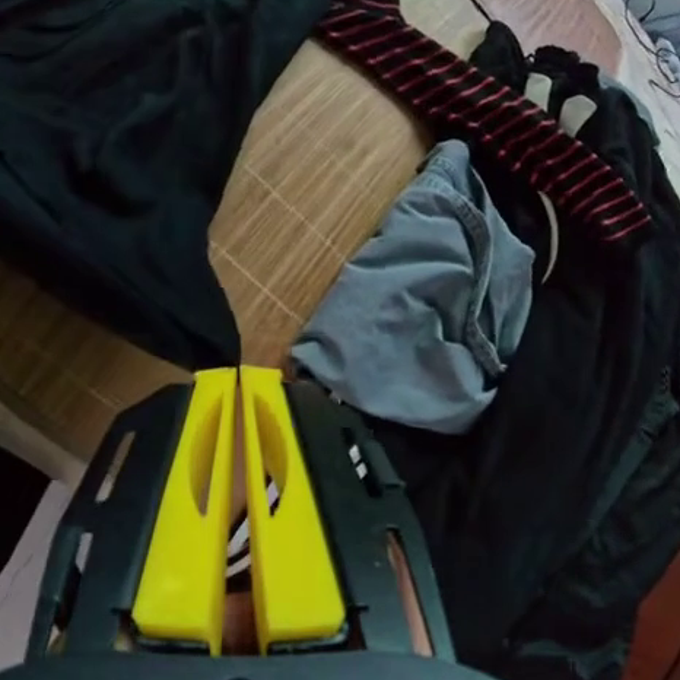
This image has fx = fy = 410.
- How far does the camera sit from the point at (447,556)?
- Relative to the camera, the point at (447,556) sits at a depth of 31.2 cm.
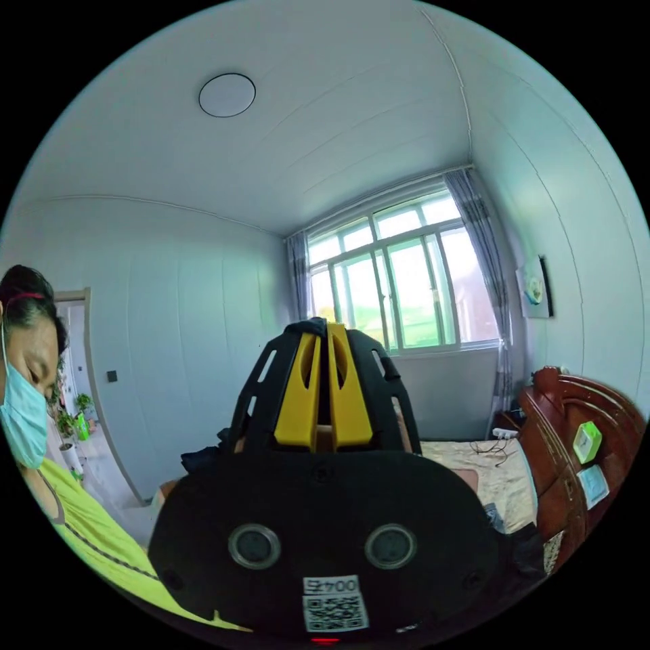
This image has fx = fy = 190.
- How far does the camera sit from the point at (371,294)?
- Relative to the camera, the point at (371,294) sits at a depth of 208.0 cm.
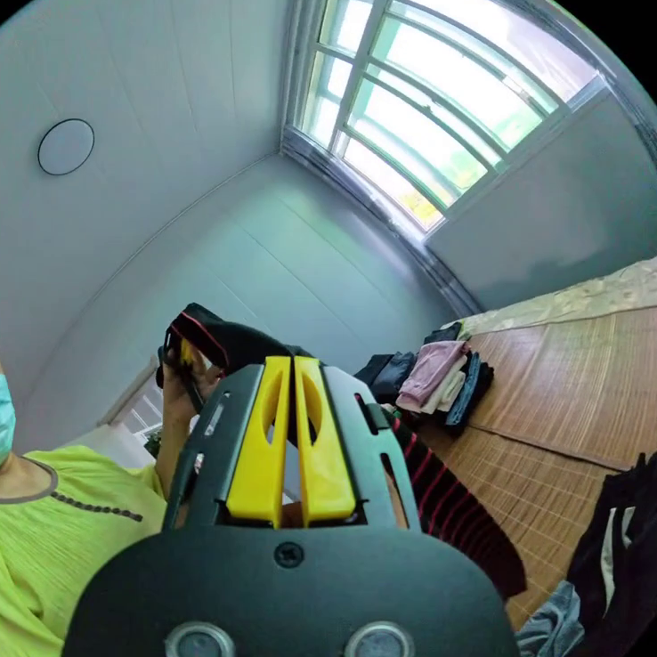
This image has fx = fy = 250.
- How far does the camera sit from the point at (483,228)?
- Relative to the camera, the point at (483,228) sits at a depth of 159.7 cm.
